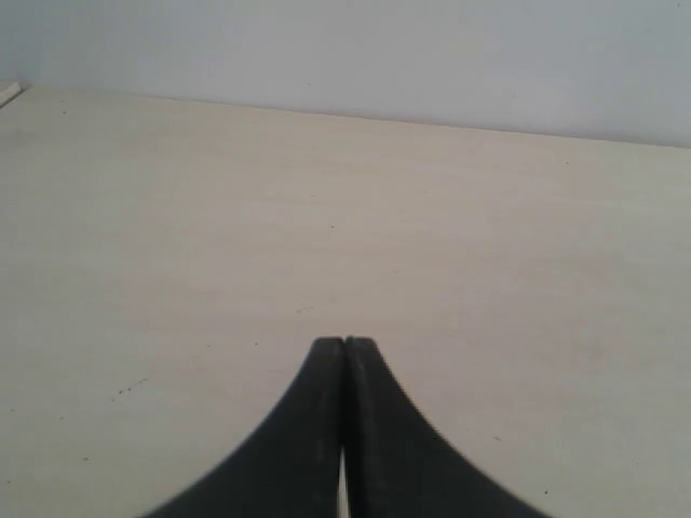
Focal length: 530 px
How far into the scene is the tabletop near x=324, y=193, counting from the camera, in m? 0.516 metres.
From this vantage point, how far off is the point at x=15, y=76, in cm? Its depth is about 65.1 centimetres.
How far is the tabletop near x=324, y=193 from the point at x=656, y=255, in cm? Around 30.7 centimetres, point to point.
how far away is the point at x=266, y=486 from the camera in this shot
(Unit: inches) Its depth is about 2.5 inches.
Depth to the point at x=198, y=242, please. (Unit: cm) I'd say 43.5 centimetres.
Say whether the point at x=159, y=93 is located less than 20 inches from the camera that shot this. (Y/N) N
